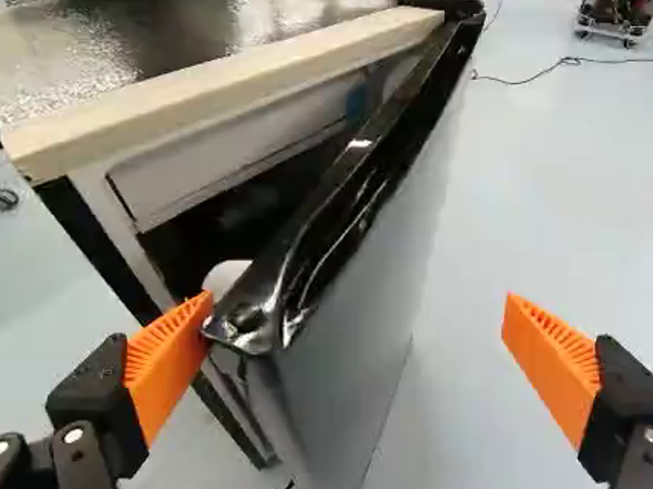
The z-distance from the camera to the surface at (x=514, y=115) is 175 centimetres.
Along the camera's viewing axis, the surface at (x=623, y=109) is 175 centimetres out.
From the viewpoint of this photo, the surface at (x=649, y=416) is 11 centimetres away.
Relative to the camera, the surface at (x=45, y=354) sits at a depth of 99 centimetres.
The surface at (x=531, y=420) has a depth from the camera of 82 centimetres.
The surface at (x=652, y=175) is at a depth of 140 centimetres.
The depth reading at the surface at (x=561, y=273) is 110 centimetres.
